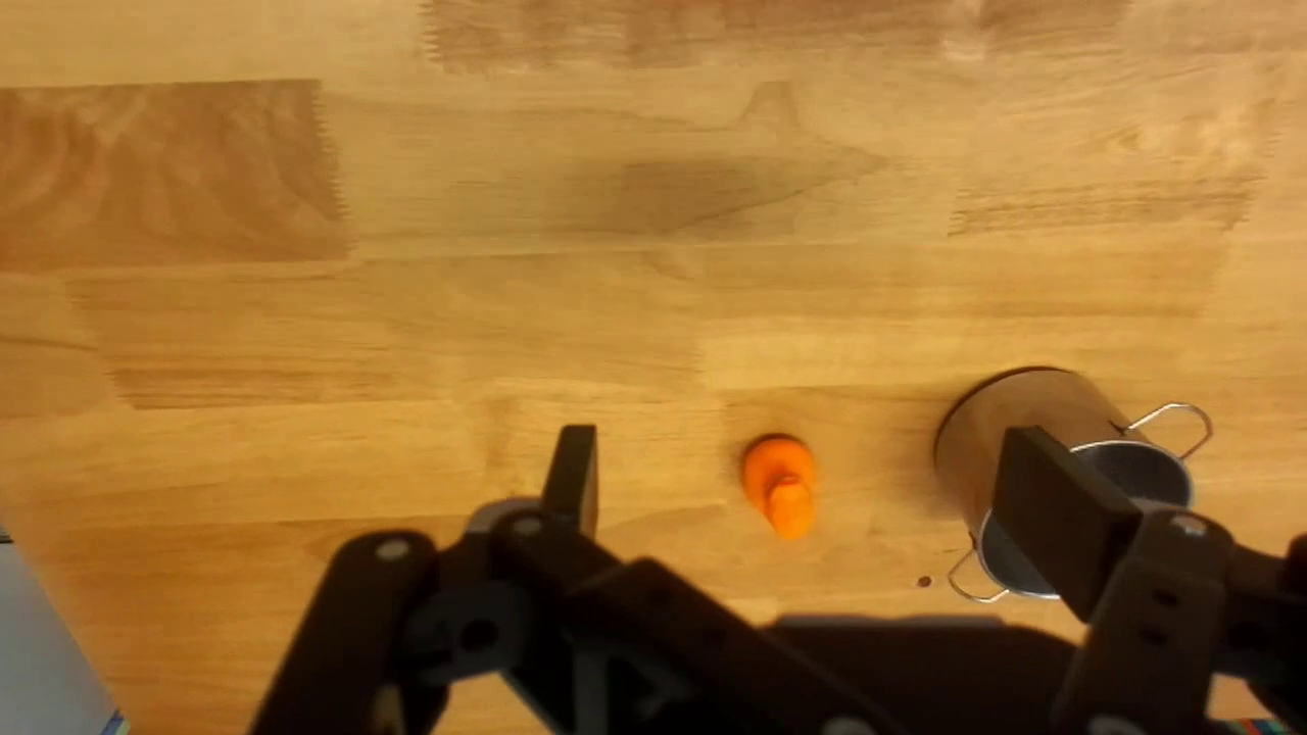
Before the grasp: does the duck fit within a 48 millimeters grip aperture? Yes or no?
yes
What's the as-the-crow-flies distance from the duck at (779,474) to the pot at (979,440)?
~95 millimeters
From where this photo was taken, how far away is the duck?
~373 millimeters
